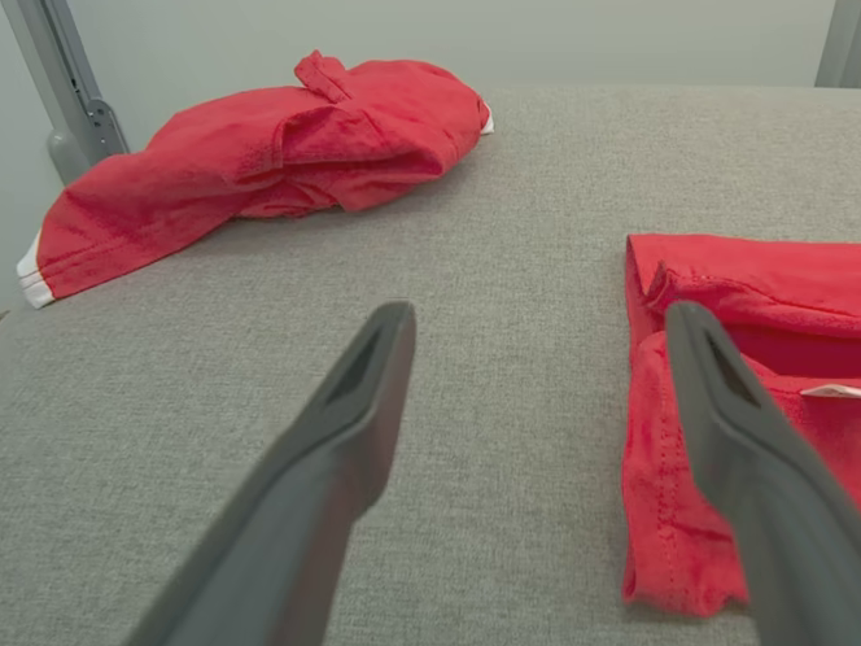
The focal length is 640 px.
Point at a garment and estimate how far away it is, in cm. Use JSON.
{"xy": [284, 151], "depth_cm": 29.6}
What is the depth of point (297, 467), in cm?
7.2
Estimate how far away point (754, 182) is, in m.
0.360
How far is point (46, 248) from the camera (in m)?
0.314
